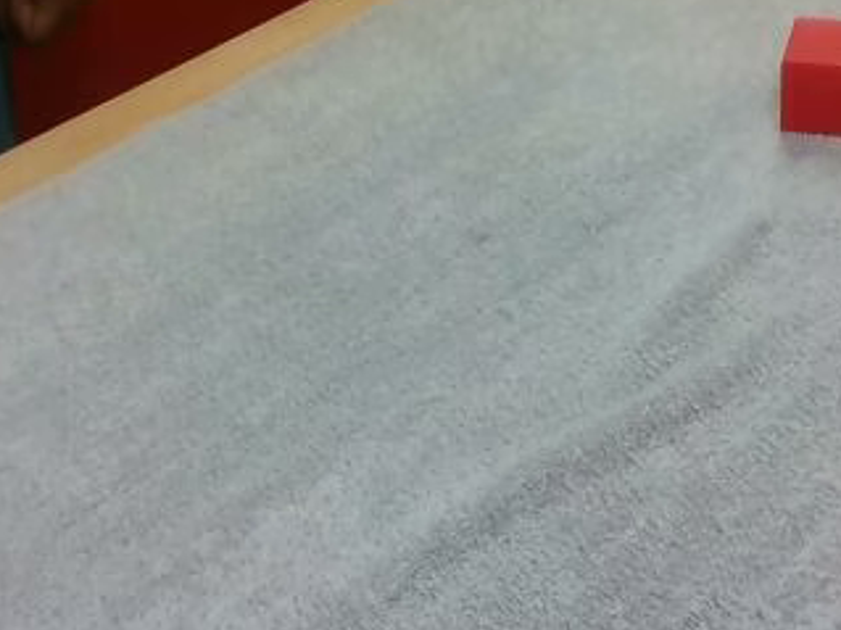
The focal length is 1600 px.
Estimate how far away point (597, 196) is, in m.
0.66
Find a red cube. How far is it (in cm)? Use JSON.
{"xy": [831, 51], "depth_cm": 65.2}
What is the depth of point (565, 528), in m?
0.53
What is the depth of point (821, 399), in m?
0.56
